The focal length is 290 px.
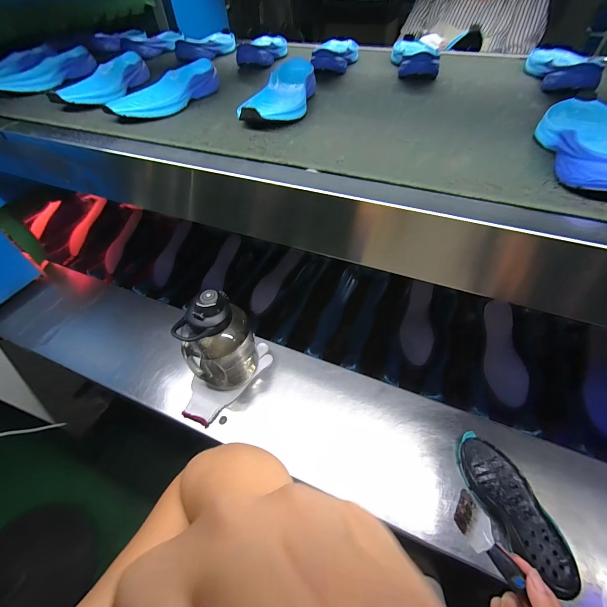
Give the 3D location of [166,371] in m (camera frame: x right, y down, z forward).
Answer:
(-0.296, 0.147, 0.636)

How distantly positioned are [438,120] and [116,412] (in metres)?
1.295

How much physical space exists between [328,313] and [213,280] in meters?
0.329

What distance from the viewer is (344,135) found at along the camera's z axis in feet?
1.476

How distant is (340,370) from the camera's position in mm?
627

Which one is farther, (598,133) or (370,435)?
(370,435)

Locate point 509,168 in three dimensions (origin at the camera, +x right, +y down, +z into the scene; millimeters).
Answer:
(263, -172, 377)

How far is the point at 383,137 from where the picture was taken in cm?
44.7

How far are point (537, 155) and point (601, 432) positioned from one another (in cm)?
57.2

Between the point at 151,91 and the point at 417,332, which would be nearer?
the point at 151,91

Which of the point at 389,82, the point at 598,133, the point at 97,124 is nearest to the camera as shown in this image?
the point at 598,133

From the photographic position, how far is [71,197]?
40.44 inches

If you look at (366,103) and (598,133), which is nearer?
(598,133)

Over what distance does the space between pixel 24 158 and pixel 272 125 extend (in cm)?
44.2

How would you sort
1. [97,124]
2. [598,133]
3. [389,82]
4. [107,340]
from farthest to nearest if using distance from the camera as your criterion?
[107,340], [389,82], [97,124], [598,133]

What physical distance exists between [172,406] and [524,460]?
0.649 m

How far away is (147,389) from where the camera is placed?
613mm

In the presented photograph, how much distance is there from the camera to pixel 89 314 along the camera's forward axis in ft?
2.408

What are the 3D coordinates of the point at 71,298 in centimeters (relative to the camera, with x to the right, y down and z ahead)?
(-60.2, -1.4, 76.5)

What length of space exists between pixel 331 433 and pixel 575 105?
670 mm

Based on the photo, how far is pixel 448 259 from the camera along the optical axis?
74.8 cm

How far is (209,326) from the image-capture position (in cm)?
48.7

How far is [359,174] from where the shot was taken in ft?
1.227
